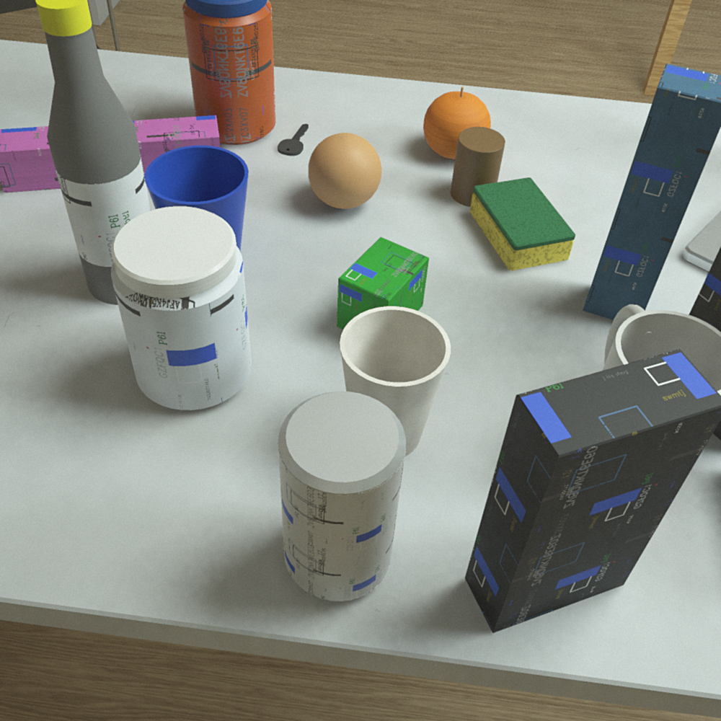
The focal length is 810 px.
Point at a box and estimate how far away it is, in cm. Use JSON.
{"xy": [382, 281], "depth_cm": 60.1}
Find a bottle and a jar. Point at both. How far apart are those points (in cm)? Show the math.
Bottle: pixel (90, 143), depth ≈ 54.3 cm
Jar: pixel (183, 306), depth ≈ 49.9 cm
Gap across the image ≈ 13.4 cm
Depth gap = 54.3 - 49.9 = 4.4 cm
Distance = √(gap across the image² + depth gap²) = √(13.4² + 4.4²) = 14.1 cm
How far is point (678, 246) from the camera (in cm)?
72.8
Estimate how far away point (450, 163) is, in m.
0.804
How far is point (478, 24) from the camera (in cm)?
299.1
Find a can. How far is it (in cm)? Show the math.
Location: (339, 492)
Edge pixels: (281, 496), (399, 496)
Size in pixels = 399 - 281 = 118 px
Physical size ≈ 6.2 cm
Distance = focal length · physical size / size in pixels = 810 · 6.2 / 118 = 42.6 cm
